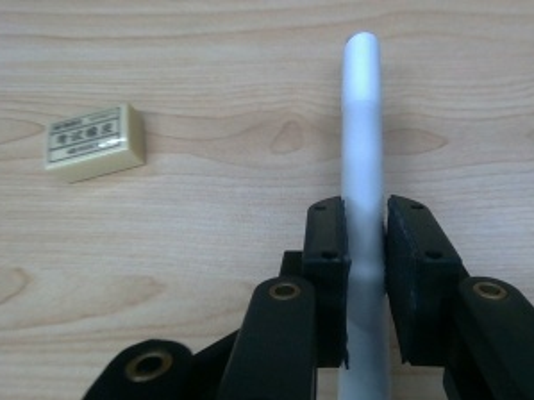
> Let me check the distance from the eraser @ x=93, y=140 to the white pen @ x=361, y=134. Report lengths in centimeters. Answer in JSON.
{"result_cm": 10.1}
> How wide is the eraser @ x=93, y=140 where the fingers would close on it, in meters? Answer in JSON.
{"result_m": 0.023}
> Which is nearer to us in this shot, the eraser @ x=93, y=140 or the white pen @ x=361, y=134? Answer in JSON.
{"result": "white pen"}
